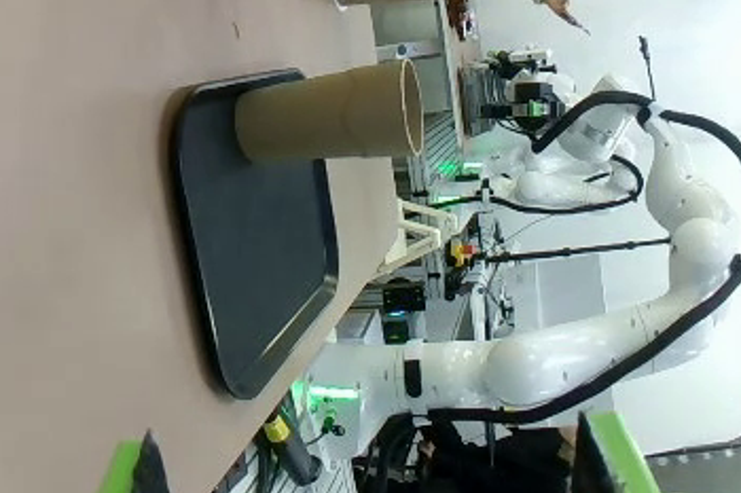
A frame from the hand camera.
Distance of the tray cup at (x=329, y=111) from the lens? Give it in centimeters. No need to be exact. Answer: 65 centimeters.
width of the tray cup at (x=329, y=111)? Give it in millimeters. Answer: 71 millimeters.
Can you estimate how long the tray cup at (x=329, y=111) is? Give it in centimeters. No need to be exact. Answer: 17 centimeters.
